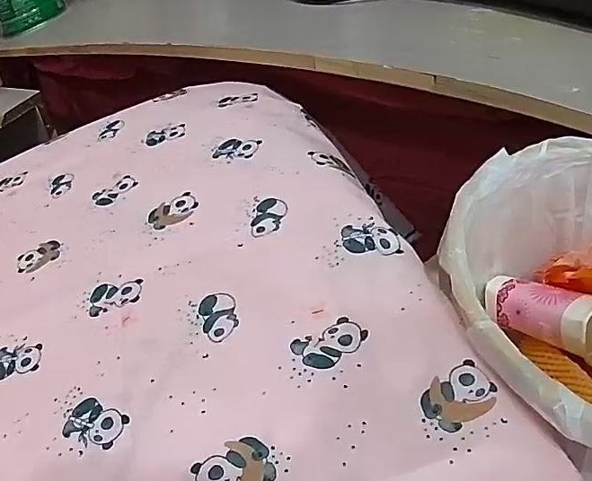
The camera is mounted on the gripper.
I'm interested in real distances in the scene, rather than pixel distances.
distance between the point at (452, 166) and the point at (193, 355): 40.9 centimeters
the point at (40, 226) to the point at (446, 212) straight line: 44.7 centimeters
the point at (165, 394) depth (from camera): 25.3 centimeters
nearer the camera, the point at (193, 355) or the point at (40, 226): the point at (193, 355)
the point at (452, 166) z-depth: 58.4 centimeters
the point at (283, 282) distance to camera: 29.9 centimeters
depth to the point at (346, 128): 61.8 centimeters
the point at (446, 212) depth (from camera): 64.0 centimeters
